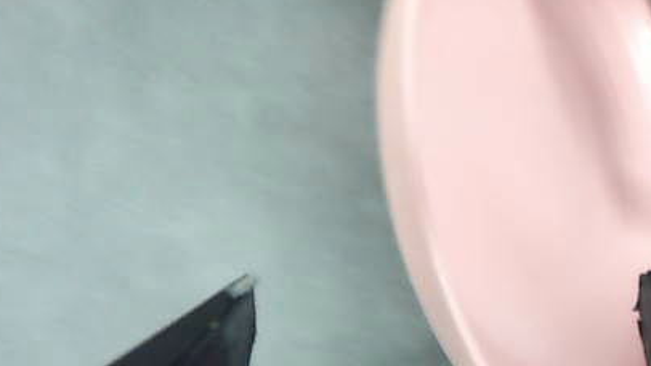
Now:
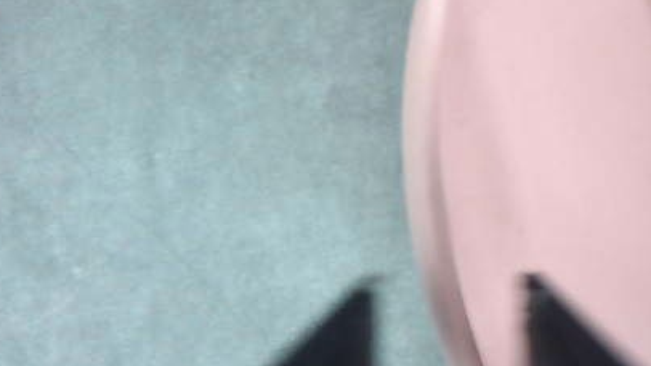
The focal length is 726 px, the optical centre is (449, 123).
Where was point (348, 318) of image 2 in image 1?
on the gripper
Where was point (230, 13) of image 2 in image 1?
[169, 30]
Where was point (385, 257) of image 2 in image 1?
[300, 251]
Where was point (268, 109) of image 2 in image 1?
[199, 117]
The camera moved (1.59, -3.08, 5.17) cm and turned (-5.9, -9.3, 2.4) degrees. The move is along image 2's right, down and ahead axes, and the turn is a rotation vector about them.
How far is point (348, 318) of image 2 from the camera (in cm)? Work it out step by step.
In image 1: it moves with the camera, so can't triangulate
Depth ≈ 11.2 cm
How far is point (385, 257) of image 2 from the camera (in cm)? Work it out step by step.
In image 1: (300, 251)
Lens distortion: small
Without the rotation = (300, 251) rotated by (5.9, 9.3, -2.4) degrees = (425, 177)
Disparity in y = 177 − 257 = -80 px
Pixels from centre = 177 − 123 = 54 px
Depth = (focal length × move down − pixels from centre × move ahead) ÷ disparity = (726 × (-3.08) − 54 × 5.17) ÷ (-80) = (-2236.08 − 279.18) ÷ (-80) = -2515.26 ÷ (-80) = 31.4 cm
